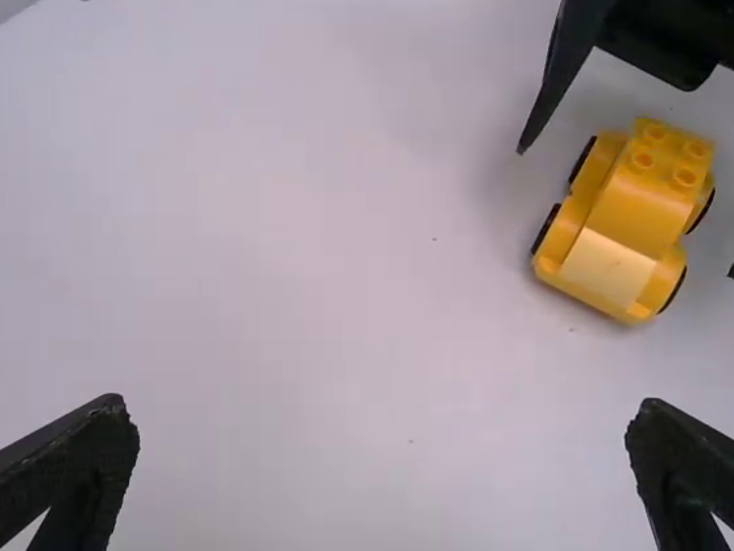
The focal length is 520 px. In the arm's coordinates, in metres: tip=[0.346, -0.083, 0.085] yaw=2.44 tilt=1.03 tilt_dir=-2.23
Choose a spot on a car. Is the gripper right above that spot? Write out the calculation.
Car: at (626, 216)
Where the gripper would land: (400, 499)
Error right in the image ≈ 0.095 m
Error up in the image ≈ 0.096 m
Image right, in the arm's axes = (cos(yaw), sin(yaw)) = (cos(2.44), sin(2.44)) = (-0.764, 0.645)
Image up, in the arm's axes = (-sin(yaw), cos(yaw)) = (-0.645, -0.764)
Move = error right * image right + error up * image up = 0.095 * (-0.764, 0.645) + 0.096 * (-0.645, -0.764) = (-0.135, -0.012) m
Goal = tip + move = (0.346, -0.083) + (-0.135, -0.012) = (0.211, -0.095) m
Length of the move = sqrt((-0.135)^2 + (-0.012)^2) = 0.136 m
Lined up (within 0.02 m)? 0.136 >= 0.02, so no
